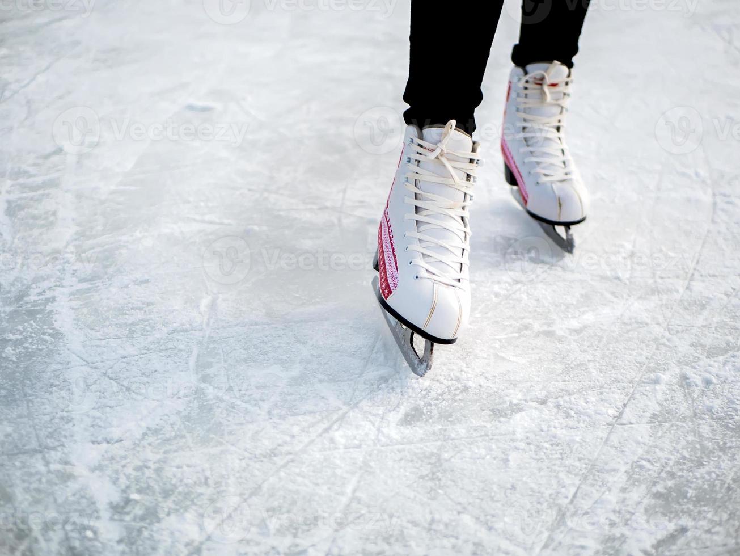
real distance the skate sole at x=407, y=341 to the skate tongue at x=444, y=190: 184 mm
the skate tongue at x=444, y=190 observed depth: 1176 mm
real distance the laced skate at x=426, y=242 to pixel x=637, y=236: 401 mm
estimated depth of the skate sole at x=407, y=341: 1178 mm
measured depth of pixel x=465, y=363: 1180 mm
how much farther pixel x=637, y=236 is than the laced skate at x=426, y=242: 249 mm
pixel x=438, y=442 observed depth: 1082 mm
